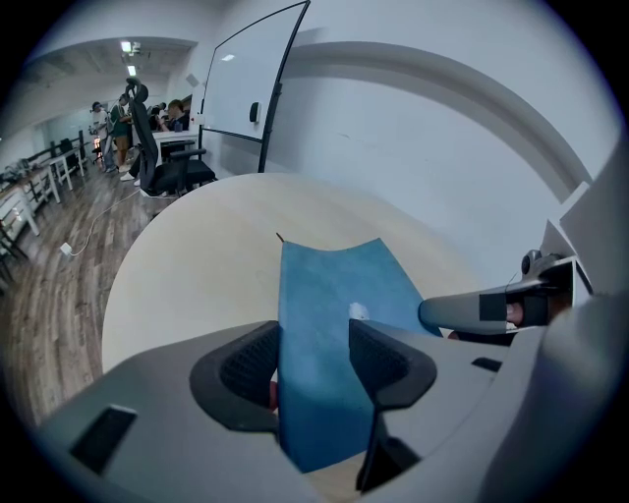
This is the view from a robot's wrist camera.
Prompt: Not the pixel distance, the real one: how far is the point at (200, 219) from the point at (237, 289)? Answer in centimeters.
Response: 17.0

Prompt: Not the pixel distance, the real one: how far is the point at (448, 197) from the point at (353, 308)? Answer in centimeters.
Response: 82.3

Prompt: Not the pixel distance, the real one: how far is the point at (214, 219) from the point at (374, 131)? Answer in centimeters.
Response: 87.9

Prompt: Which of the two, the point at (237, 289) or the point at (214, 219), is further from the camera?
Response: point at (214, 219)

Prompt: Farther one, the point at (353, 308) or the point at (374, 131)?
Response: point at (374, 131)

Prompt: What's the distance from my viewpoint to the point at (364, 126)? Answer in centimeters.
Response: 66.5

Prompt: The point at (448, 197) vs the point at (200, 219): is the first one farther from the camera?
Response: yes

